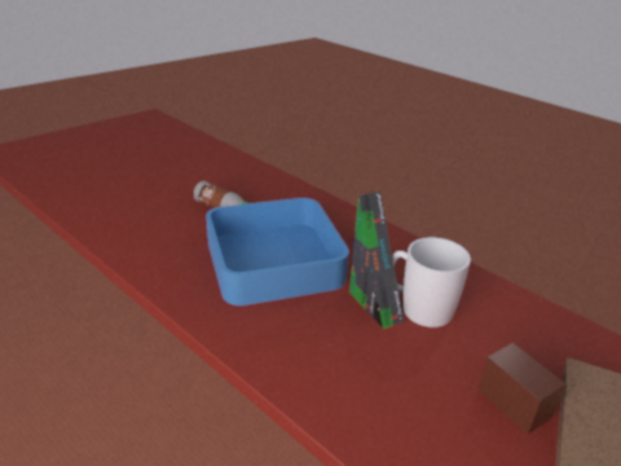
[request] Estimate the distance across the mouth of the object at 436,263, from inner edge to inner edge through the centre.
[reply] 9.1 cm
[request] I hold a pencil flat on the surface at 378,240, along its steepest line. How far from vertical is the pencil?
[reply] 29 deg
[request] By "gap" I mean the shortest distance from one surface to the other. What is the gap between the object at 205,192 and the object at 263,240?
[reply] 3.1 cm
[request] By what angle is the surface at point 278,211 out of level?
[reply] 90 deg
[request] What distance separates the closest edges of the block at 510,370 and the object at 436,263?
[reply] 12.0 cm
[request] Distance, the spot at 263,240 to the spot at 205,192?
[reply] 18.2 cm
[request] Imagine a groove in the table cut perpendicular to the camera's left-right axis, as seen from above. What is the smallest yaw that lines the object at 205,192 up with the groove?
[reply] 55 deg
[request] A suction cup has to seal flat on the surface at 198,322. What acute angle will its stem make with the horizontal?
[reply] 90 deg
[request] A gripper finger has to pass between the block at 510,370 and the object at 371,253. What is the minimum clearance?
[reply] 16.7 cm
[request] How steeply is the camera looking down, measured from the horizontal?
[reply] 32 deg
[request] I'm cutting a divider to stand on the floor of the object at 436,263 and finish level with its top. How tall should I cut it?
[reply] 11.1 cm
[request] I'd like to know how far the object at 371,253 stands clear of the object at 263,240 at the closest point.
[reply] 1.8 cm
